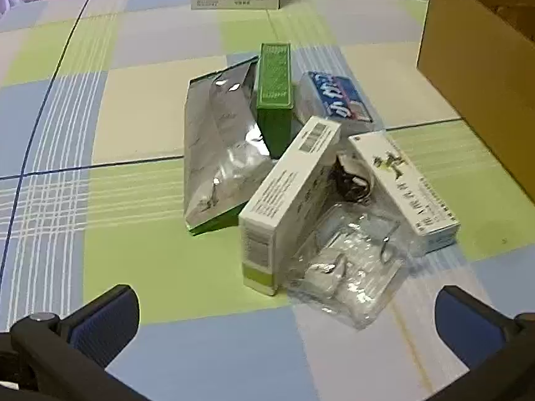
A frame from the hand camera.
Down or up in the picture: which way must the cardboard box at (533,63) go to end up at the white carton at (277,215)?
=> down
To sit in the horizontal centre of the image, should the cardboard box at (533,63) move right or left?
=> left
To bring the white carton at (277,215) to the cardboard box at (533,63), should the robot move it toward the left or the right side of the image?
=> right
Against the green box at (274,89) as a reference, what is the depth of the white carton at (277,215) relative to the camera? Answer farther or closer.
=> closer
In the wrist camera image, does the green box at (274,89) need to be moved right or left to be at the cardboard box at (533,63)?
=> right
Within the camera frame, is the white carton at (277,215) situated up or down from the green box at (274,89)?
=> down
